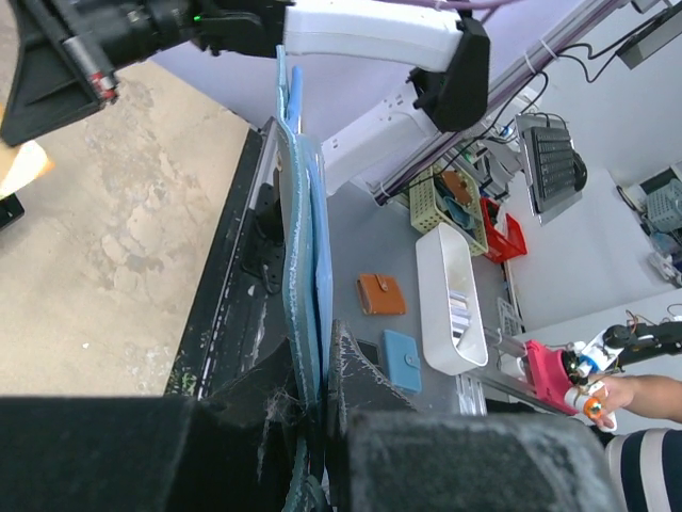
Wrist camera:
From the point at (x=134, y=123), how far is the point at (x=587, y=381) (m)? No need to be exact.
That's roughly 1.05 m.

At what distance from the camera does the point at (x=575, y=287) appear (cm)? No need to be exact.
About 274 cm from the camera.

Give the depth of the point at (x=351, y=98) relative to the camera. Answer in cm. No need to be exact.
83 cm.

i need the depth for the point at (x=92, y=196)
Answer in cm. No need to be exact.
Close to 54 cm.

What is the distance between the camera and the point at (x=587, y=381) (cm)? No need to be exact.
Around 93 cm.

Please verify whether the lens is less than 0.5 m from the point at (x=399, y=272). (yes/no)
No.

